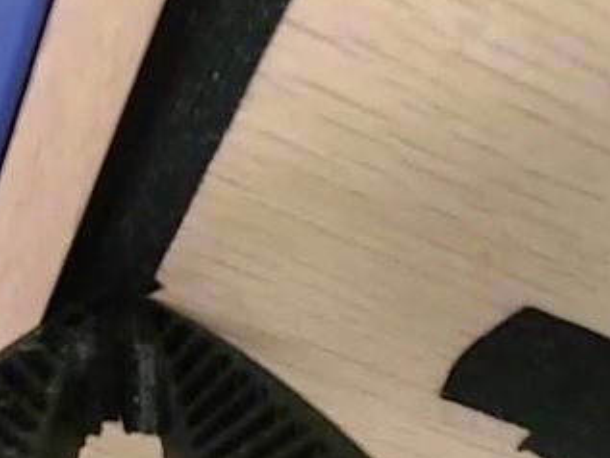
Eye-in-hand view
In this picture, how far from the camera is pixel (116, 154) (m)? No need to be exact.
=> Roughly 0.10 meters.
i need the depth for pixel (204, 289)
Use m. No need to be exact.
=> Roughly 0.12 meters.
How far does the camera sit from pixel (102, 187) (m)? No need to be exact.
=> Roughly 0.11 meters.
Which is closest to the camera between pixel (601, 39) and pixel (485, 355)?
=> Pixel (601, 39).
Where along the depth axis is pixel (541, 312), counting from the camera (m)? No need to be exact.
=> Roughly 0.12 meters.
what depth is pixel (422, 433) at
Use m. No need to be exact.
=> Roughly 0.13 meters.
